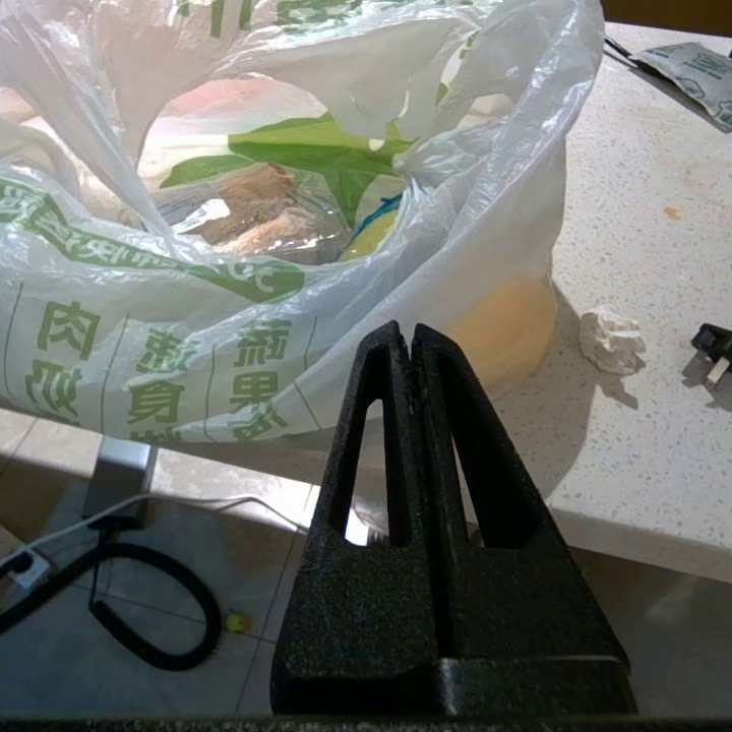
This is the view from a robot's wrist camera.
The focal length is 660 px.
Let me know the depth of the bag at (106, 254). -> approx. 0.331 meters
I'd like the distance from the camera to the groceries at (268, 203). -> approx. 0.462 meters
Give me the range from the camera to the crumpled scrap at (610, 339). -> approx. 0.414 meters
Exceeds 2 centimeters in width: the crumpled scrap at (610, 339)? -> yes
